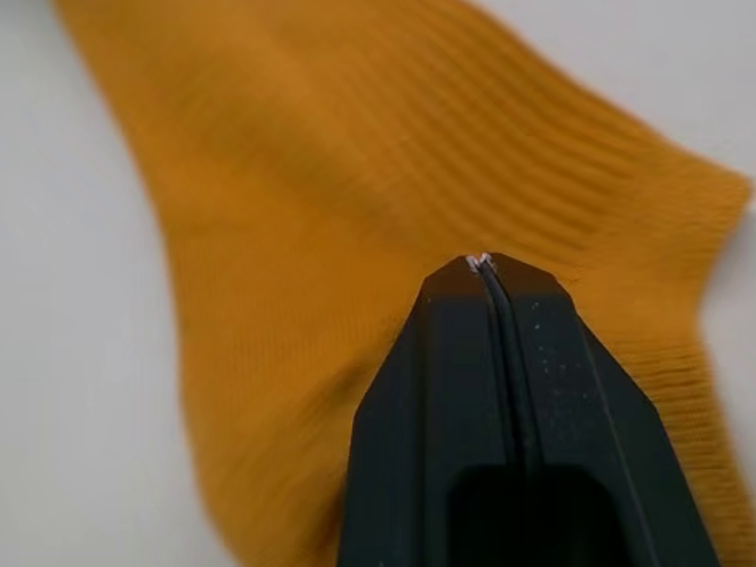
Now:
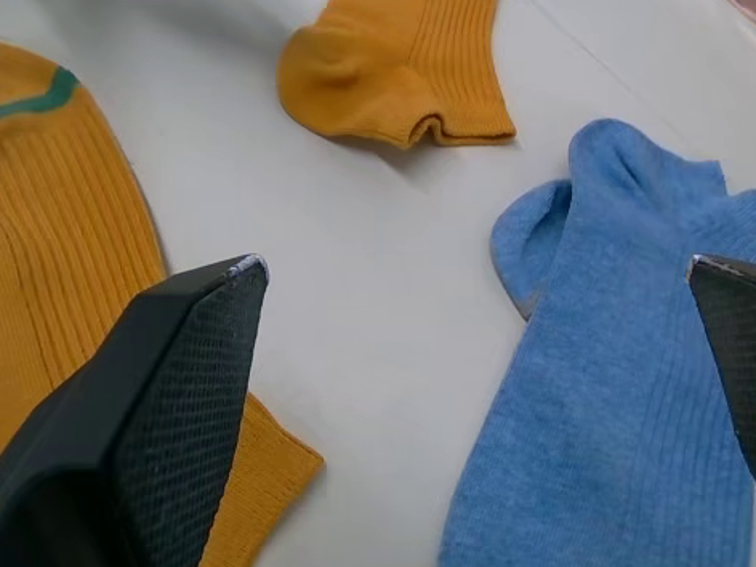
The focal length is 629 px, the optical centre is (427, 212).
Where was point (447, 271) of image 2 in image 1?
out of view
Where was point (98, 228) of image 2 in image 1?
out of view
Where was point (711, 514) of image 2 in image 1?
out of view
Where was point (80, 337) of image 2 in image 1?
[393, 69]
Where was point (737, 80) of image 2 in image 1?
out of view
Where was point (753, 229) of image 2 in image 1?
out of view
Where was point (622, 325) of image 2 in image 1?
out of view
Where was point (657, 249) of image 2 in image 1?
out of view
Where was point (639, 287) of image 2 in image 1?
out of view
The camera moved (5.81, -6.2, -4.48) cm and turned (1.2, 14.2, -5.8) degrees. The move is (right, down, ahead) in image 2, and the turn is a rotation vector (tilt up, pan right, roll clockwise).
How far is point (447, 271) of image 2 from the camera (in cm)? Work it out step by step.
In image 1: out of view, so can't triangulate
Depth by eye ~ 21.8 cm
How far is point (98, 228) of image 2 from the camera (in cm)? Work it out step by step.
In image 1: out of view, so can't triangulate
Depth by eye ~ 18.7 cm
